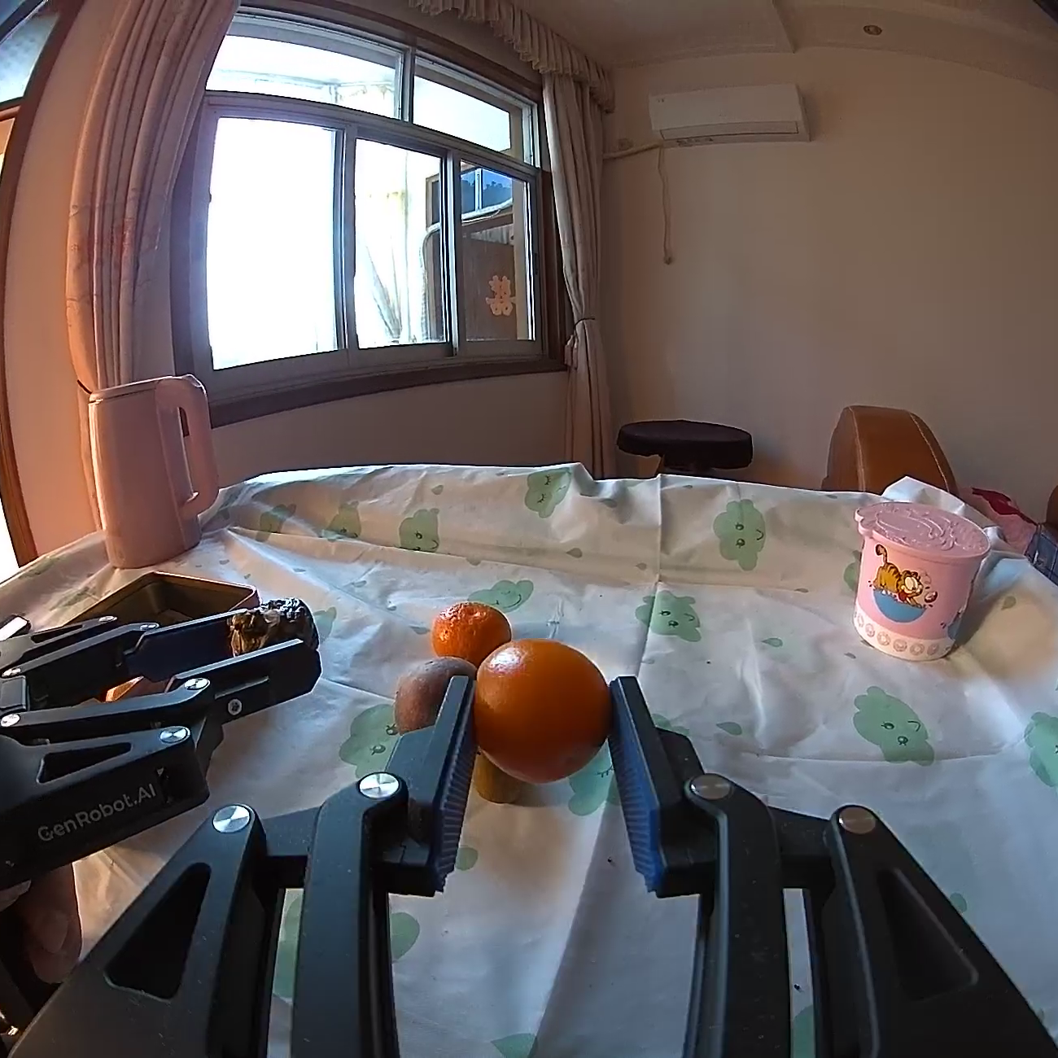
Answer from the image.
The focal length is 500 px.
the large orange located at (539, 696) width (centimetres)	3.1
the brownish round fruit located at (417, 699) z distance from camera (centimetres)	20.2
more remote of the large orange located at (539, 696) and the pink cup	pink cup
